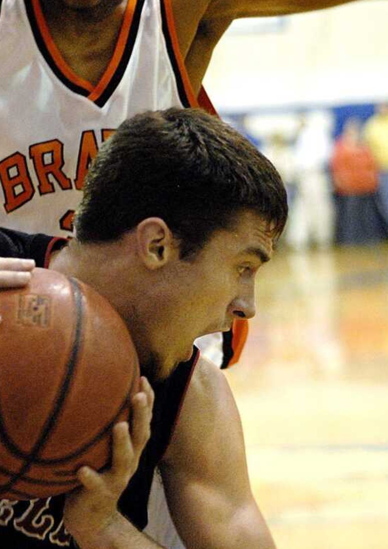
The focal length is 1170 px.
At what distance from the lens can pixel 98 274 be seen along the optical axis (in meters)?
2.16

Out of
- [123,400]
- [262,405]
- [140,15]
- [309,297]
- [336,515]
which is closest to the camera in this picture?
[123,400]

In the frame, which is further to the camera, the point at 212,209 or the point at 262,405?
the point at 262,405

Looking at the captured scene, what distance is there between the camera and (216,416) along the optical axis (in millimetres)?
2459

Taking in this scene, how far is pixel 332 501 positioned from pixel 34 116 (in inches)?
91.8

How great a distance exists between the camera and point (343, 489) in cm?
498

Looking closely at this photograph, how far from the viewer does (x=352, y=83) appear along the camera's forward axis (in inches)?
710

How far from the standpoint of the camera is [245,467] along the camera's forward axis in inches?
99.4

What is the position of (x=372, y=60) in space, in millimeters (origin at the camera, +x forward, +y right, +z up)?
(18048, 2759, 3304)

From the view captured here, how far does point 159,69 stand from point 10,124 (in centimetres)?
45

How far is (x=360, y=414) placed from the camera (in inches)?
245

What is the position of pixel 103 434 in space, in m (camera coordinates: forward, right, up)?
(1.97, -0.15, -0.27)

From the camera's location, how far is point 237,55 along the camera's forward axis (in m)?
17.9

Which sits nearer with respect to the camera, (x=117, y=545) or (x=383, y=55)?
(x=117, y=545)

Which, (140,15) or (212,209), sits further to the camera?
(140,15)

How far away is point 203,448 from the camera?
7.94 feet

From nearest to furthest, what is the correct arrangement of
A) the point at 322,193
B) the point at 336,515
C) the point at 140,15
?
the point at 140,15 < the point at 336,515 < the point at 322,193

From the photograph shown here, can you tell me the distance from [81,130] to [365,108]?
48.0ft

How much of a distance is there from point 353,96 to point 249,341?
393 inches

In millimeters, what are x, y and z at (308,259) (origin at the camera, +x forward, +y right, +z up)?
(15794, 1539, 199)

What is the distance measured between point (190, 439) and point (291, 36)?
16163 mm

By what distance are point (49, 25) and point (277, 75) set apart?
49.4 feet

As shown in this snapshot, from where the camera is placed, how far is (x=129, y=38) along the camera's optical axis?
3.22m
